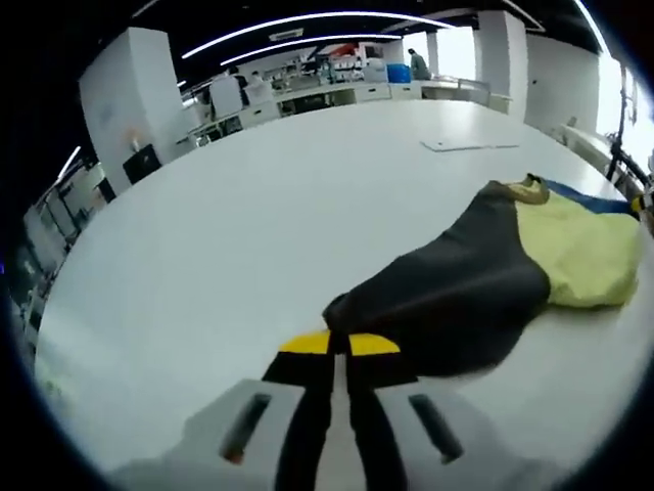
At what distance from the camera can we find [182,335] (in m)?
0.150

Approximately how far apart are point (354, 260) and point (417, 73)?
4.473 metres

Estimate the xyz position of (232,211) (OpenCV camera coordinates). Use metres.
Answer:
(-0.152, -0.044, 0.288)

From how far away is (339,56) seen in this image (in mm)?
4071

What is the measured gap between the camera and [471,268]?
13.6 cm

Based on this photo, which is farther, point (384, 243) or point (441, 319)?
point (384, 243)

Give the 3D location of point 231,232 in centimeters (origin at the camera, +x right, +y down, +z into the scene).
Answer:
(-13.2, -1.0, 24.9)

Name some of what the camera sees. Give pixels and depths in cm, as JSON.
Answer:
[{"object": "white table", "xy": [225, 225], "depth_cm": 26.4}]

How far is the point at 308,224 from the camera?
0.236m

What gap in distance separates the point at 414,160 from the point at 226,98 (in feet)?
6.973

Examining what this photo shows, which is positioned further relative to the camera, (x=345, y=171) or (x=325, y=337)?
(x=345, y=171)

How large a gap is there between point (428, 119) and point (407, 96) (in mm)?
1934

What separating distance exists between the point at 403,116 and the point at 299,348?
68.3 centimetres

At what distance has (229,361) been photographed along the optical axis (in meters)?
0.132

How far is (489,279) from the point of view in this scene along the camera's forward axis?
119 mm

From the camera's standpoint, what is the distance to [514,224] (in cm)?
18.1

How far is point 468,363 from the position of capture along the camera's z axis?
0.327 ft

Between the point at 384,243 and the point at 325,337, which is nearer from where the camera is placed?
the point at 325,337
